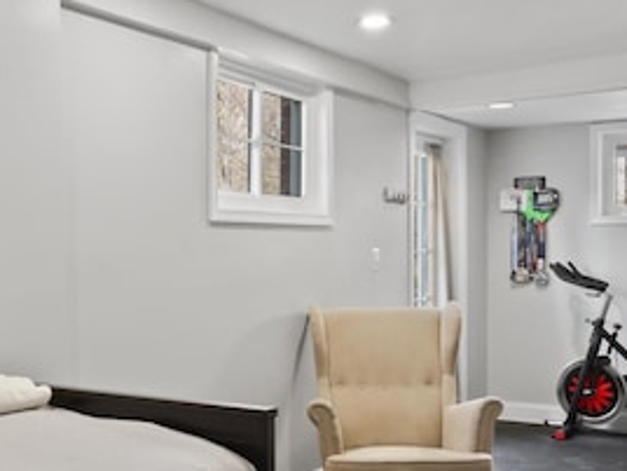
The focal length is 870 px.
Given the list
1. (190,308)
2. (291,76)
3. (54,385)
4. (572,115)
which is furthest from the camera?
(572,115)

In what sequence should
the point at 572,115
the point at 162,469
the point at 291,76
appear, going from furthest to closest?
the point at 572,115, the point at 291,76, the point at 162,469

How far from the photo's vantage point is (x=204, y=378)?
370 cm

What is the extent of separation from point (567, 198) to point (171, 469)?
5.38m

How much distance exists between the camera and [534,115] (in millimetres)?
6240

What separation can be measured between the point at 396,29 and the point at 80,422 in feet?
8.54

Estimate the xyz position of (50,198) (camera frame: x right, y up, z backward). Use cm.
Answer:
(-91, 13, -293)

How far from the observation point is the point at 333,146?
4.68m

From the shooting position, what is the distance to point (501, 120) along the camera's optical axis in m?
6.49

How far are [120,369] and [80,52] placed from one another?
1186mm

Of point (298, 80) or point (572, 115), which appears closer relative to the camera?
point (298, 80)

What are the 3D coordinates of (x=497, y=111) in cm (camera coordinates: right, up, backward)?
(121, 82, -598)

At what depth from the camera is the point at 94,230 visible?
3.17 meters

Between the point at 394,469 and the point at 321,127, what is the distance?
1917 millimetres

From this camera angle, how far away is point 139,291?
3365mm

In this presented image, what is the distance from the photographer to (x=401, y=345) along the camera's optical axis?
4182 millimetres

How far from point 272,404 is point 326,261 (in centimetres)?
87

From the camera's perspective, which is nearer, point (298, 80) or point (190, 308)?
point (190, 308)

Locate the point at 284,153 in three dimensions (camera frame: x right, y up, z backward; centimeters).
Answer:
(-16, 42, -454)

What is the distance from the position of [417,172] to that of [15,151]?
398 centimetres

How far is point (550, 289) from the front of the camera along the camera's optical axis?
6763 mm

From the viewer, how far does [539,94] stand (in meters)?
5.11

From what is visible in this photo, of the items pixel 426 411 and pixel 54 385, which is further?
pixel 426 411
